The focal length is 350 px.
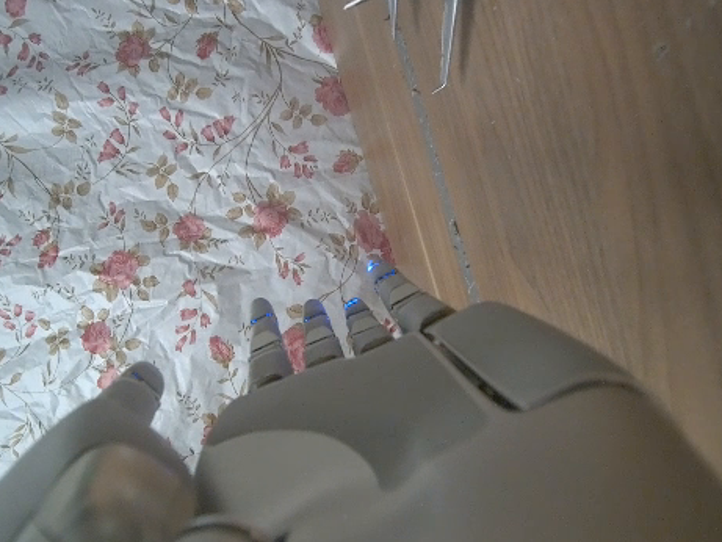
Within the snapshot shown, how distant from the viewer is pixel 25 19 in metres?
0.492

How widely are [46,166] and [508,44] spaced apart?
64.7cm

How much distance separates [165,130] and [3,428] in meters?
0.497

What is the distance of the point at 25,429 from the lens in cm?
47.2

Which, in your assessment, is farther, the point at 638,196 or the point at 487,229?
the point at 487,229

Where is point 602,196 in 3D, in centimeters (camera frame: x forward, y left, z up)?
(16.4, -9.9, 2.8)

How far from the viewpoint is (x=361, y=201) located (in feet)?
1.848

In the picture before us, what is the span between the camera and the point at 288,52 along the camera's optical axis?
55.2 cm

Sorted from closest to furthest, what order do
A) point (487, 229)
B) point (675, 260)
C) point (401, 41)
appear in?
point (675, 260) → point (487, 229) → point (401, 41)

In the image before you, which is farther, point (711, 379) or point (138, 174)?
point (138, 174)

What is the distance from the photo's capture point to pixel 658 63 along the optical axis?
0.418 ft

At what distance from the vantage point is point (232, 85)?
1.731ft

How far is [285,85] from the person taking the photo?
1.787 ft

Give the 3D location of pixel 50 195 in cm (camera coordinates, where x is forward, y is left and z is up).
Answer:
(48.6, 48.4, 11.0)

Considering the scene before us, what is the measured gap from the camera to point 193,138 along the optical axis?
1.701ft

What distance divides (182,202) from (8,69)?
34.5 cm

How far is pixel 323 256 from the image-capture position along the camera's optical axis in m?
0.538

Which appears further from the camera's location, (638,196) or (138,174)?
(138,174)

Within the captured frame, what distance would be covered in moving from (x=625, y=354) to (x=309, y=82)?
52.7cm

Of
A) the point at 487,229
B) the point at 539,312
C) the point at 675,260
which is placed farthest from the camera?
the point at 487,229

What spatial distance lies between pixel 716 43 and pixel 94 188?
2.118 feet

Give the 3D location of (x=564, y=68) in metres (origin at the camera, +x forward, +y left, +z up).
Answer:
(0.161, -0.083, 0.077)
